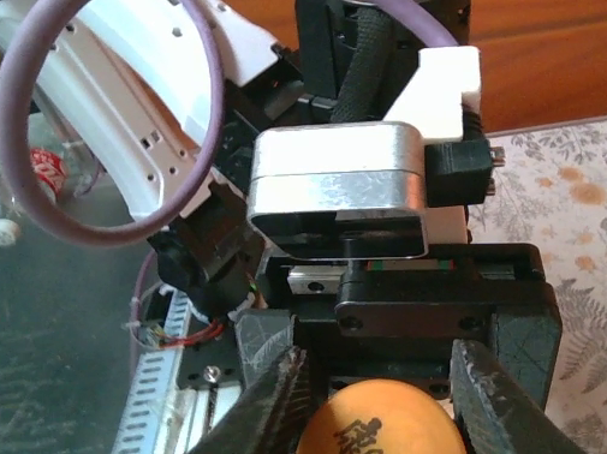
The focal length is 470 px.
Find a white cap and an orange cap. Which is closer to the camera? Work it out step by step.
White cap: at (4, 231), depth ~ 57.7 cm
Orange cap: at (381, 437), depth ~ 7.7 cm
Depths: 7.7 < 57.7
Answer: orange cap
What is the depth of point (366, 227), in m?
0.112
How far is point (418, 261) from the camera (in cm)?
16.0
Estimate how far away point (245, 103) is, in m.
0.239
